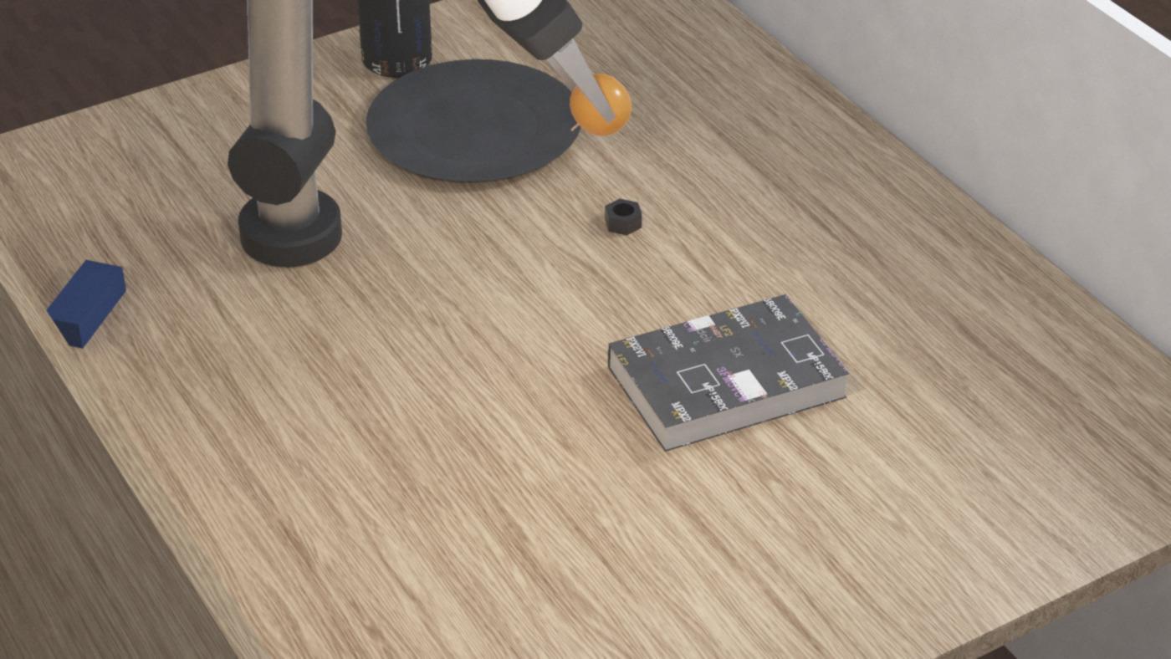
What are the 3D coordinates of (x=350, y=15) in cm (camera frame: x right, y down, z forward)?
(-42.6, -57.0, 399.5)

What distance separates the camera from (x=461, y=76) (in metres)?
2.722

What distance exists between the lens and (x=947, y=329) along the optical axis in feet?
7.758

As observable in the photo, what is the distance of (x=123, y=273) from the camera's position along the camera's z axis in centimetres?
239.6

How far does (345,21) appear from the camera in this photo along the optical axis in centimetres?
398.0

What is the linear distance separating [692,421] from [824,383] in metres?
0.150

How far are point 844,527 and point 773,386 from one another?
0.595 feet

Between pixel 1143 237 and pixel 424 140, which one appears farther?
pixel 424 140

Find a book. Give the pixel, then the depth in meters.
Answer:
(726, 371), 2.259 meters

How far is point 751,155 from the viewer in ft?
8.571

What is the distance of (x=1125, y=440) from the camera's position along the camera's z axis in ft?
7.315

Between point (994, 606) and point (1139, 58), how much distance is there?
1.916 feet

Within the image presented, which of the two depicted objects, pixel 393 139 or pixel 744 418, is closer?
pixel 744 418

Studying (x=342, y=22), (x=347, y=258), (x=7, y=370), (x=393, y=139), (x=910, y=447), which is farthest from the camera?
(x=342, y=22)

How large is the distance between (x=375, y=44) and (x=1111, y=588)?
114.1 centimetres

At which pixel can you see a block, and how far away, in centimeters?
[87,301], 234.5 centimeters

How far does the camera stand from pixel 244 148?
2.360m

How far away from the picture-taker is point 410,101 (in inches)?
105.58

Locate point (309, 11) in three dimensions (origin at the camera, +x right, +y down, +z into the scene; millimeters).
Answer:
(-285, -329, 2278)
